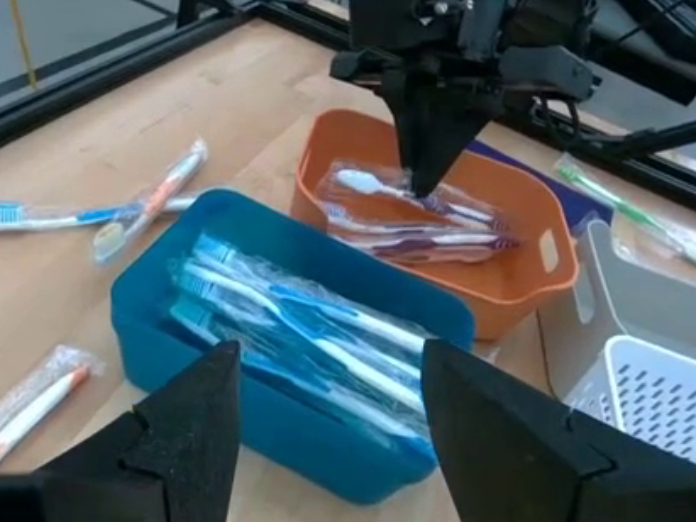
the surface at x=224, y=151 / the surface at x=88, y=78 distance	14.6 cm
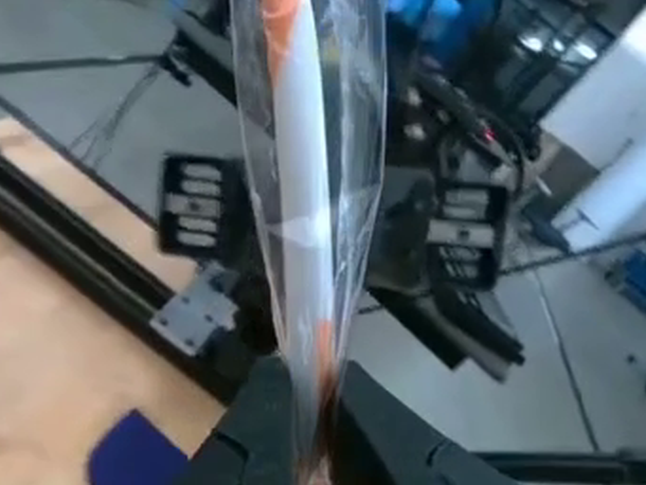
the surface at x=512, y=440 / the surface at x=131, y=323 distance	283.7 cm
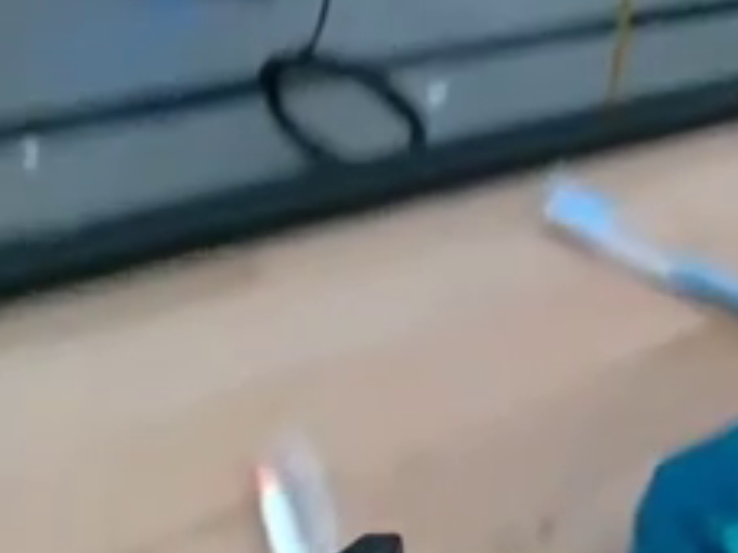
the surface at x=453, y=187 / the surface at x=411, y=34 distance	172.3 cm
